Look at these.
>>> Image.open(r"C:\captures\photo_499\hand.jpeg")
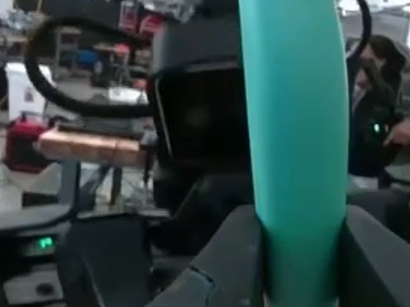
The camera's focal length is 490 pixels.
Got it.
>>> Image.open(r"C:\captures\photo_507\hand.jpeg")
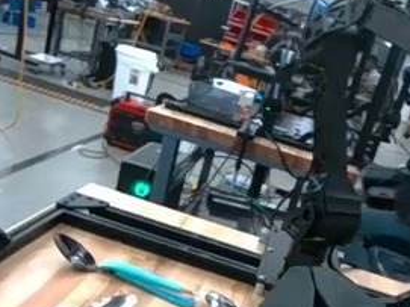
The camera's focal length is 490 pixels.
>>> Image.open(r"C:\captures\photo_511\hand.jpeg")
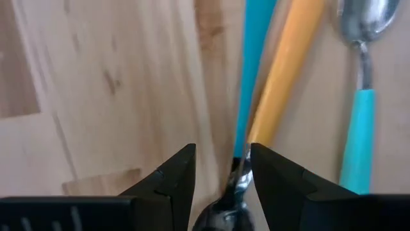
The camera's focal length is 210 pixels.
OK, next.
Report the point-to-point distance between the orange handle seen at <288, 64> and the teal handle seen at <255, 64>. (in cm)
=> approximately 1.9 cm
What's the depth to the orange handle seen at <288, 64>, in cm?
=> approximately 11.9 cm
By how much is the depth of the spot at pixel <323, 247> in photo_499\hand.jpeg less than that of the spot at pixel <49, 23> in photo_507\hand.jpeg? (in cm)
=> 536.5 cm
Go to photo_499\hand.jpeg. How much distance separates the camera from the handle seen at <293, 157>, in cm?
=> approximately 8.8 cm
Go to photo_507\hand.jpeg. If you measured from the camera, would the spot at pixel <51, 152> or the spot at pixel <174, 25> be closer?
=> the spot at pixel <51, 152>
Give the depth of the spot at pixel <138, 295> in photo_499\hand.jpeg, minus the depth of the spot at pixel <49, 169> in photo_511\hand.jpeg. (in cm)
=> 5.7 cm
